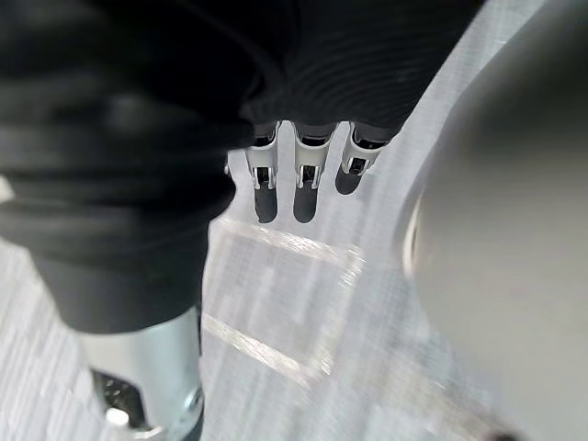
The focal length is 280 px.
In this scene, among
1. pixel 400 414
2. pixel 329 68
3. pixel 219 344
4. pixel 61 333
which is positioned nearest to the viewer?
pixel 329 68

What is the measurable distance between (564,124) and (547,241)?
71mm

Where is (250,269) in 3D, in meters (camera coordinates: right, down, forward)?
(-0.092, 0.096, 0.700)

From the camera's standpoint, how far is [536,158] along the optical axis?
107 mm

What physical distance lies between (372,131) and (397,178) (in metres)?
0.530

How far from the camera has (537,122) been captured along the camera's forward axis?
0.343 feet

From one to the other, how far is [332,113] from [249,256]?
25.59 inches

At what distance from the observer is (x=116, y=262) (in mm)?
47

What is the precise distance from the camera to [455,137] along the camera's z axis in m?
0.178

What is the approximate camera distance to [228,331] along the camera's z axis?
0.689 m

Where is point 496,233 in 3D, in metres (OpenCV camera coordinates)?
(0.124, 0.001, 0.164)

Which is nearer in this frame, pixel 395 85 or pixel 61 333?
pixel 395 85

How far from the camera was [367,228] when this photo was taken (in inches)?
23.23

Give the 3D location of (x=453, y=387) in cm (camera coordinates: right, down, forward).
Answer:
(28.0, 26.2, 46.7)

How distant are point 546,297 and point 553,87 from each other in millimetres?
109

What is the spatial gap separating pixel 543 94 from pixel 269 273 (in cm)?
60.6

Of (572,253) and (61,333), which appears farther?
(61,333)

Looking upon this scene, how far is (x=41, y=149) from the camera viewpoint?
4.0 cm

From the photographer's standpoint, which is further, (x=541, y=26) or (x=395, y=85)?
(x=541, y=26)

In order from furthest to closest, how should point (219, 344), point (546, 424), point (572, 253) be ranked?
point (219, 344)
point (546, 424)
point (572, 253)

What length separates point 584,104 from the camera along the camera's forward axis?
0.094 metres

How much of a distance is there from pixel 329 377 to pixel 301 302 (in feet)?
0.511

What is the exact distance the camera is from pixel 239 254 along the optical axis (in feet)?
2.380
